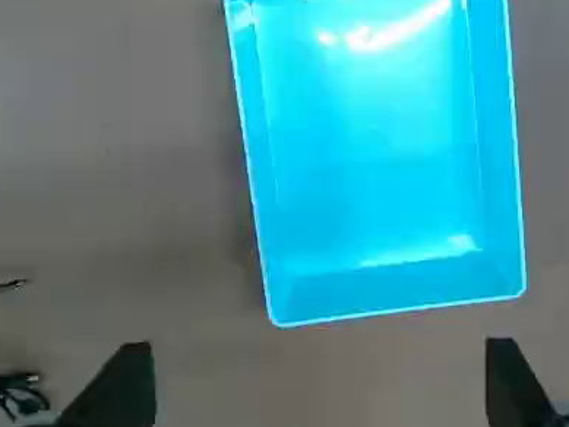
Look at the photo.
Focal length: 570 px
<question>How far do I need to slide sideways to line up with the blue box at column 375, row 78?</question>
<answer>Right 2.7 centimeters</answer>
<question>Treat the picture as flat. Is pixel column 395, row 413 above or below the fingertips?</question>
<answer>Below</answer>
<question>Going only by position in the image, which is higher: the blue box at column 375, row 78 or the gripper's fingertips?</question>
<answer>The blue box at column 375, row 78</answer>
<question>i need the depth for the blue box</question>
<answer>About 58.7 centimeters</answer>
